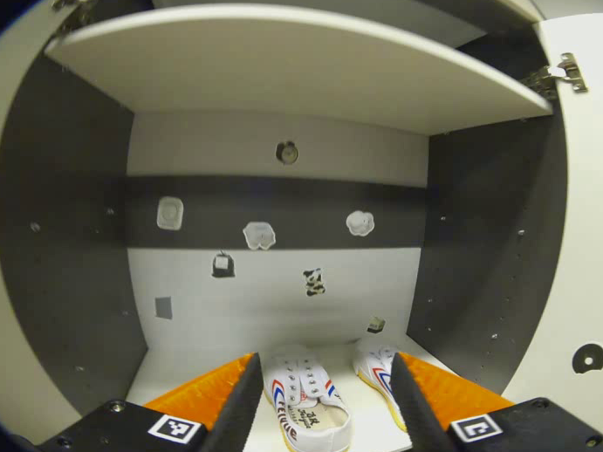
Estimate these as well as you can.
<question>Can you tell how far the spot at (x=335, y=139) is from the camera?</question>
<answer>41.9 cm</answer>
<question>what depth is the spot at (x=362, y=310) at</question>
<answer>47.3 cm</answer>
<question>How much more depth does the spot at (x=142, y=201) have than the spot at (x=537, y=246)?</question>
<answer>11.9 cm</answer>
